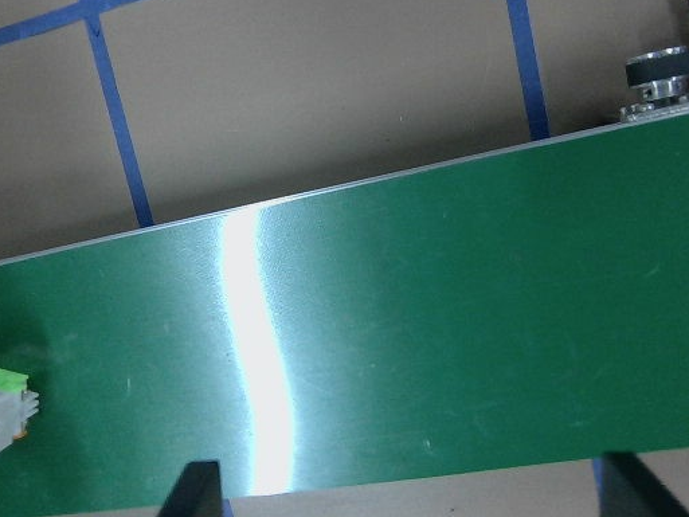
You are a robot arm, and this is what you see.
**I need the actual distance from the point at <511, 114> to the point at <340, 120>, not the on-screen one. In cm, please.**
9.5 cm.

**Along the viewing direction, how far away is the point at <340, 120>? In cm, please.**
35.2 cm.

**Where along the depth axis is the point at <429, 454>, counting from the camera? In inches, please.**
12.1 in.

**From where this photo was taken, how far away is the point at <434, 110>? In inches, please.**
13.4 in.

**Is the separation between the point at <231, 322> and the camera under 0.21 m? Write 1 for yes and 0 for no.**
0

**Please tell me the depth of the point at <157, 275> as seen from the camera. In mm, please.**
323 mm.

